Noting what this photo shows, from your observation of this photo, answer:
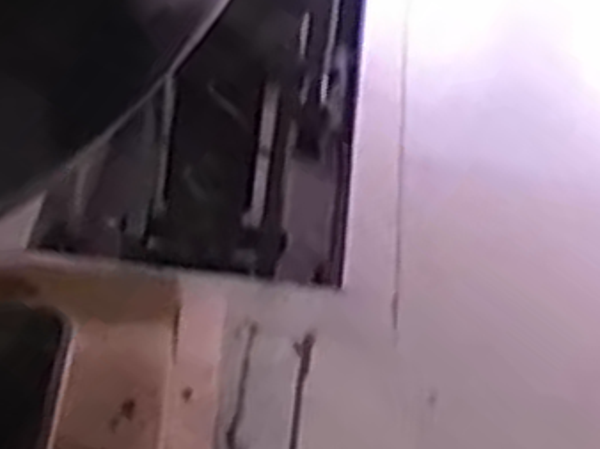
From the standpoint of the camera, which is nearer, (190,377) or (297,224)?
(190,377)

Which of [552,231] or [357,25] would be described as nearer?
[552,231]

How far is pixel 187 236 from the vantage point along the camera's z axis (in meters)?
2.388

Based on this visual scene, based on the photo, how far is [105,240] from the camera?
235.5 centimetres

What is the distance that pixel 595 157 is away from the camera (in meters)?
2.272

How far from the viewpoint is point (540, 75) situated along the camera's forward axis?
8.063 ft

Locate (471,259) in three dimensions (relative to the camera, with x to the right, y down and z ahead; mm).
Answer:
(300, 62, 2102)

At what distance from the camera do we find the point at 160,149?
2.285 m

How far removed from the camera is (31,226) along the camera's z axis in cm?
217.0

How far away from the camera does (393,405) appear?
1.898 meters

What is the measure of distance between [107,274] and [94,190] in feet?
1.066

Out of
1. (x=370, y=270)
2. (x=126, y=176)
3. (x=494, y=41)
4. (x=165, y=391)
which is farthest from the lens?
(x=494, y=41)

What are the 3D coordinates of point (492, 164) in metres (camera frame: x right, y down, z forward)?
(0.358, -0.112, 2.224)

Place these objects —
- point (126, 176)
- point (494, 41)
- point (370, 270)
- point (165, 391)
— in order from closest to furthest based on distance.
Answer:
point (165, 391) → point (370, 270) → point (126, 176) → point (494, 41)

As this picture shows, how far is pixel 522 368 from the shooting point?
1968 millimetres

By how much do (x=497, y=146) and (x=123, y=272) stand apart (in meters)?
0.747

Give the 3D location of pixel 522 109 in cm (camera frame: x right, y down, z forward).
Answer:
(43.8, -22.7, 234.9)

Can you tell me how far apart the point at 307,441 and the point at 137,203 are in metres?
0.723

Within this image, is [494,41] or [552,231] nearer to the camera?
[552,231]

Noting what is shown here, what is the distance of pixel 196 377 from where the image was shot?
1.846 metres

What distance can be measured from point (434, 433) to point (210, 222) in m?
0.724

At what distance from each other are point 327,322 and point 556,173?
547mm

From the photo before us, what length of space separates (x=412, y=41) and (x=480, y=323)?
2.406ft
